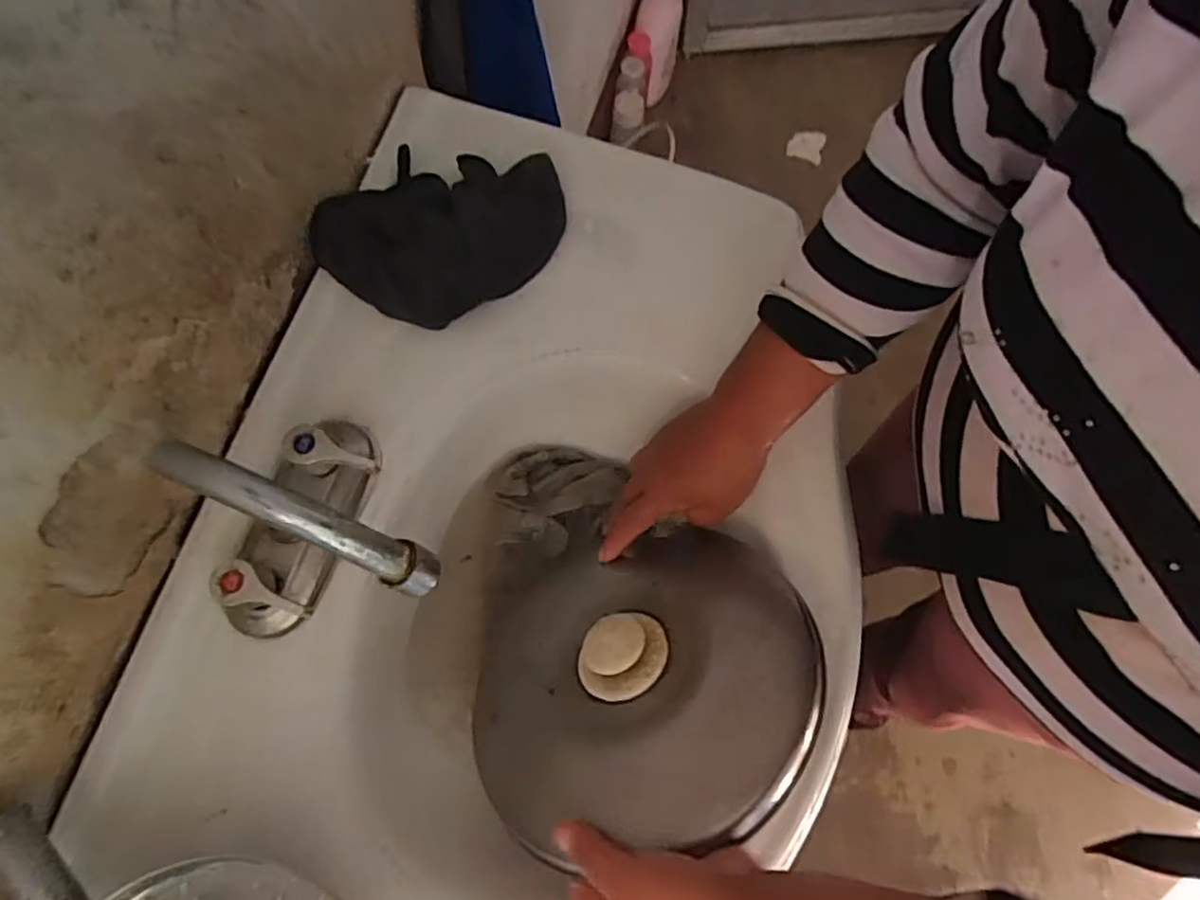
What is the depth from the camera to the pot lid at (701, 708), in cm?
47.7
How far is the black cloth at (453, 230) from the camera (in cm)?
53.3
